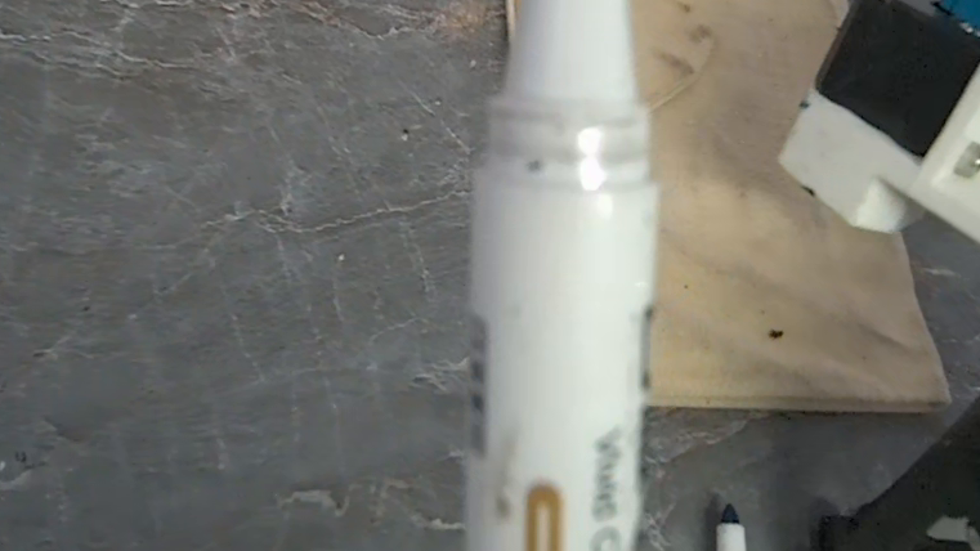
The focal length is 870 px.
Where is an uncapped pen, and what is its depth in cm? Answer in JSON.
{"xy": [556, 317], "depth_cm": 5.6}
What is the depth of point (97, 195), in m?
0.212
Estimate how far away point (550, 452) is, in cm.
5.6
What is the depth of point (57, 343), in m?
0.196
